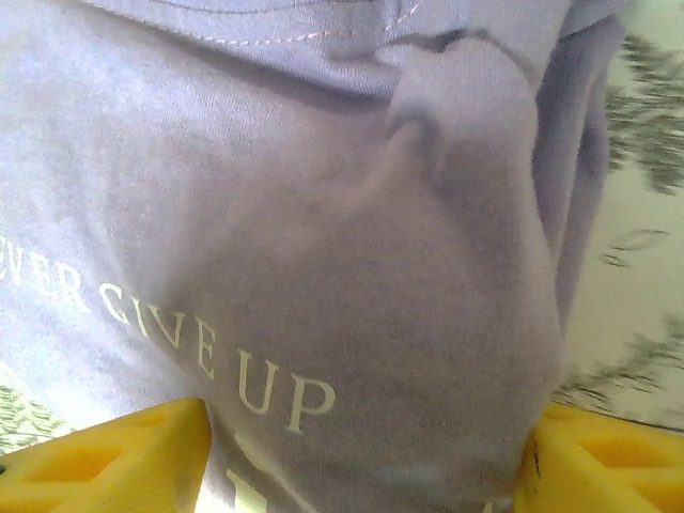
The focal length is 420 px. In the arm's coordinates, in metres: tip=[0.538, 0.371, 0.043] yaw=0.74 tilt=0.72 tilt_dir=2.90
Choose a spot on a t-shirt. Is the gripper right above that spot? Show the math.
T-shirt: at (414, 219)
Spot straight below the gripper: (350, 415)
Offset right in the picture ≈ 0.021 m
Offset up in the picture ≈ 0.039 m
Picture right, in the arm's axes = (cos(yaw), sin(yaw)) = (cos(0.74), sin(0.74)) = (0.738, 0.674)
Picture up, in the arm's axes = (-sin(yaw), cos(yaw)) = (-0.674, 0.738)
Move = offset right × picture right + offset up × picture up = 0.021 × (0.738, 0.674) + 0.039 × (-0.674, 0.738) = (-0.011, 0.043) m
New position = tip + move = (0.538, 0.371) + (-0.011, 0.043) = (0.527, 0.414) m
Distance to move = √((-0.011)² + 0.043²) = 0.044 m
Lined up (within 0.02 m)? 0.044 ≥ 0.02, so no
